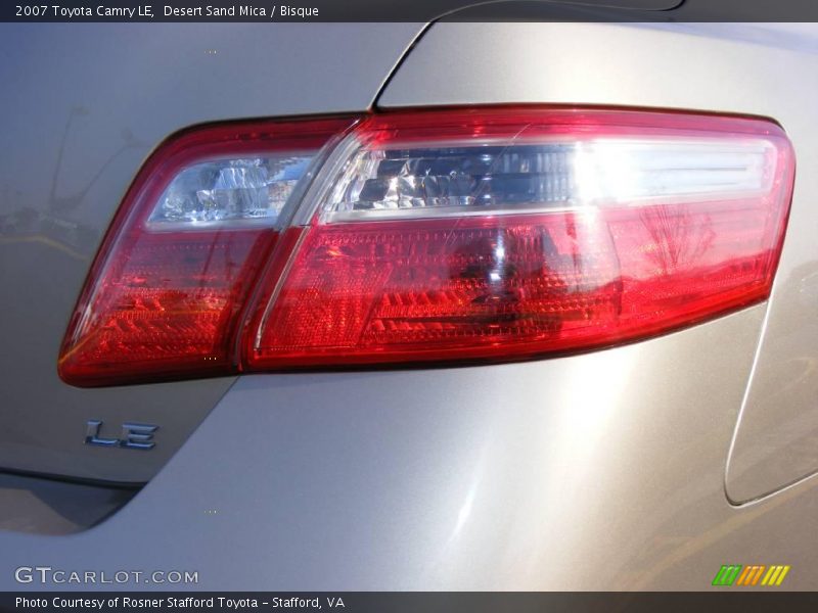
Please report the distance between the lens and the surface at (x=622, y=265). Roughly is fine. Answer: about 1056 millimetres
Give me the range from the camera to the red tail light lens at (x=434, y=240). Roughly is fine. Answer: about 1047 millimetres
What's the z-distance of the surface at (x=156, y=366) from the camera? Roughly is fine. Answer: about 1104 millimetres
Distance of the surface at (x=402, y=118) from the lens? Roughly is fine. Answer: about 1049 millimetres
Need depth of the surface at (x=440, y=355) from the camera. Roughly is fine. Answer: about 1045 millimetres
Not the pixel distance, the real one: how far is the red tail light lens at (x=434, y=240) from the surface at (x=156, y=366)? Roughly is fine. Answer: about 234 millimetres
